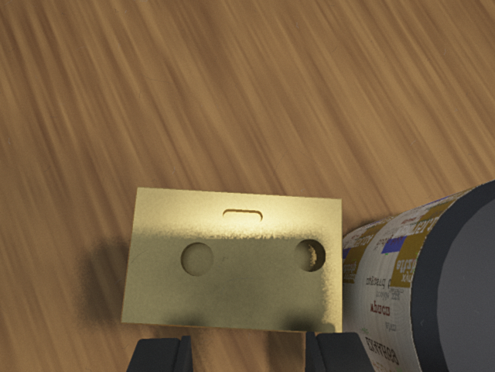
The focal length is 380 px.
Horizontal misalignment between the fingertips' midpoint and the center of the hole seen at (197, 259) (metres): 0.03 m
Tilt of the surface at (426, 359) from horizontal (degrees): 45°
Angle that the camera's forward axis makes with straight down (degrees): 13°
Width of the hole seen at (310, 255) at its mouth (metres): 0.01 m
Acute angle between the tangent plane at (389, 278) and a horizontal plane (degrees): 90°
